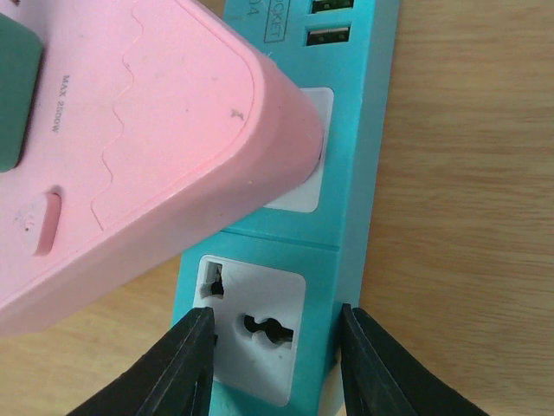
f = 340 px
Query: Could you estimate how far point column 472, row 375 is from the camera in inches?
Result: ~4.0 inches
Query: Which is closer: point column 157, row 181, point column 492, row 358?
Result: point column 157, row 181
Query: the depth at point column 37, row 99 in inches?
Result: ~3.5 inches
